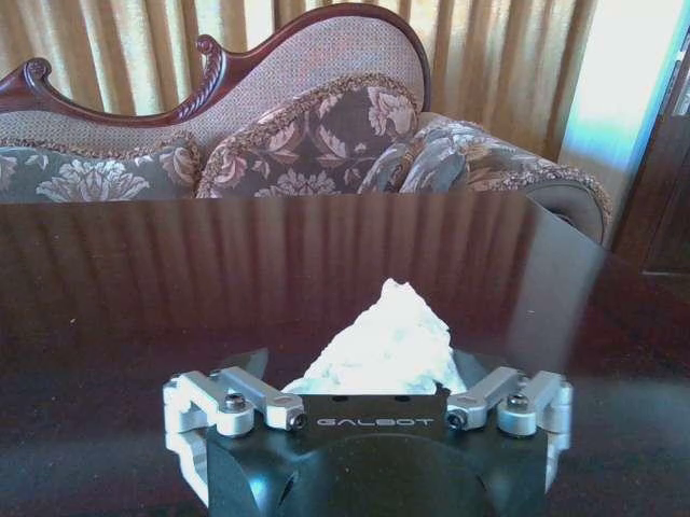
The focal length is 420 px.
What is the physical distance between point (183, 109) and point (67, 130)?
0.391 m

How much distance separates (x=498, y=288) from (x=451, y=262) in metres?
0.051

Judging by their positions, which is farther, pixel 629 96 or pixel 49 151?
pixel 629 96

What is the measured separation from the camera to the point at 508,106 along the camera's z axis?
2.251 metres

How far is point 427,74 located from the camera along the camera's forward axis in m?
1.588

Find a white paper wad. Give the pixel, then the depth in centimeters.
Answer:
[384, 351], 23.4 centimeters

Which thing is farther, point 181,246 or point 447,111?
point 447,111

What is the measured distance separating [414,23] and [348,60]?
76.4cm

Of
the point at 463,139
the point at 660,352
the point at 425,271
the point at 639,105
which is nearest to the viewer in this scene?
the point at 660,352

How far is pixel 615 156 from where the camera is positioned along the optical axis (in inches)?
63.74

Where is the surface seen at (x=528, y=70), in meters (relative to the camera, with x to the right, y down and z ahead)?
(0.978, -0.993, 2.186)

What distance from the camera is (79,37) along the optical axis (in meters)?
1.812

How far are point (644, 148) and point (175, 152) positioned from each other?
1620 millimetres

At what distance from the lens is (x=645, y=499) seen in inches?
7.13

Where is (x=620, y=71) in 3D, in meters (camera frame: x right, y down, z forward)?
(1.057, -0.717, 1.586)

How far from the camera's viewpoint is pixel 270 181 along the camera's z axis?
52.91 inches

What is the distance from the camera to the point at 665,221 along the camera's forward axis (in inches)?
61.58

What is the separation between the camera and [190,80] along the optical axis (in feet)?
6.391
